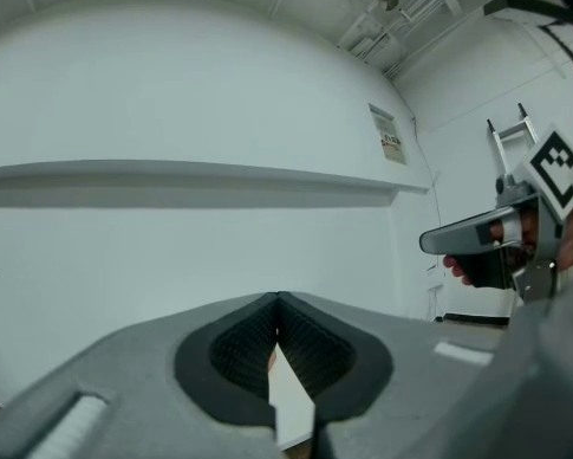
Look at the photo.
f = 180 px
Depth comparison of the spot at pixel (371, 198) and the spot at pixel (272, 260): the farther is the spot at pixel (371, 198).
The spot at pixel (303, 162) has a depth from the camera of 82.0 centimeters.
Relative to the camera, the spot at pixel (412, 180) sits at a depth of 136.9 centimeters.
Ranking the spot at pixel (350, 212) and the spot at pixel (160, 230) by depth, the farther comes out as the spot at pixel (350, 212).
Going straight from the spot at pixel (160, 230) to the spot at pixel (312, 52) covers 161.4 centimeters.
